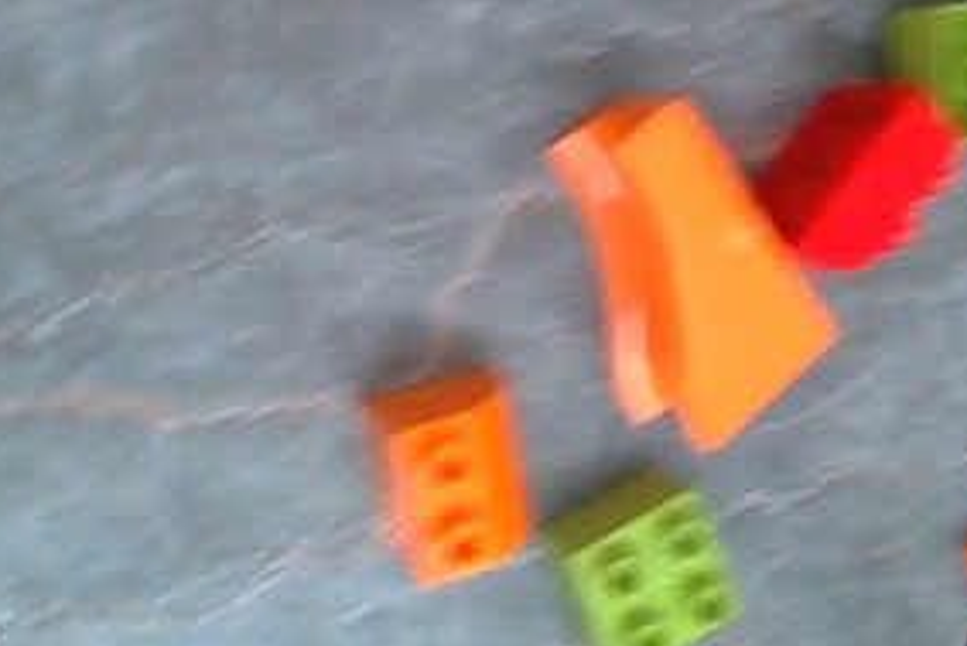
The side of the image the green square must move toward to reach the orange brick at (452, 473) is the left.
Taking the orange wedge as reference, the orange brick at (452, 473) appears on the left side in the photo.
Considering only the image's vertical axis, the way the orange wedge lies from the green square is up.
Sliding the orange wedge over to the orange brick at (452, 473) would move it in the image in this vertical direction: down.
